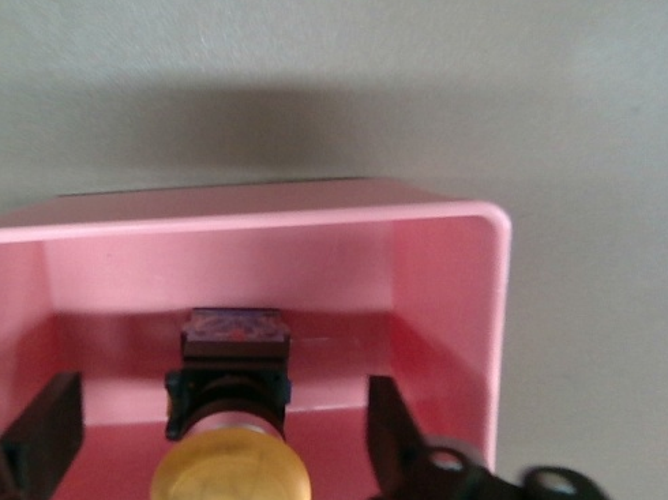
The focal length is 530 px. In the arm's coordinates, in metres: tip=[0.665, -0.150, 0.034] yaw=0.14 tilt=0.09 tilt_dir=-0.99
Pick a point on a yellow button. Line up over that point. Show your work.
Yellow button: at (225, 477)
Where the gripper would land: (229, 392)
Error right in the image ≈ 0.000 m
Error up in the image ≈ 0.007 m, after correcting for the viewing angle (in raw pixels, the point is below the landing spot)
Image right, in the arm's axes = (cos(yaw), sin(yaw)) = (cos(0.14), sin(0.14)) = (0.990, 0.140)
Image up, in the arm's axes = (-sin(yaw), cos(yaw)) = (-0.140, 0.990)
Move = error right × image right + error up × image up = 0.000 × (0.990, 0.140) + 0.007 × (-0.140, 0.990) = (-0.001, 0.007) m
New position = tip + move = (0.665, -0.150) + (-0.001, 0.007) = (0.664, -0.143) m
Distance to move = √((-0.001)² + 0.007²) = 0.007 m
Lined up before the move (within 0.02 m)? 0.007 < 0.02, so yes
